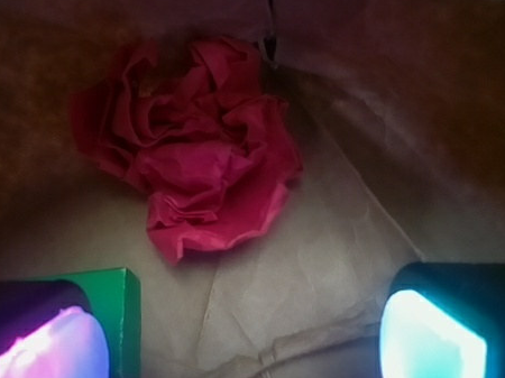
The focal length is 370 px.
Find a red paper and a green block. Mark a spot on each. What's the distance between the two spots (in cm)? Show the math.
Red paper: at (207, 145), depth: about 8.4 cm
Green block: at (111, 289), depth: about 10.0 cm
Difference in the image plane: about 4.7 cm
Depth difference = 10.0 - 8.4 = 1.6 cm
Distance = sqrt(difference in the image plane^2 + depth difference^2) = sqrt(4.7^2 + 1.6^2) = 5.0 cm
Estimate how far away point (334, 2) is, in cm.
8.5
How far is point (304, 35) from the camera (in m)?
0.101
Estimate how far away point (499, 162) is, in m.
0.094
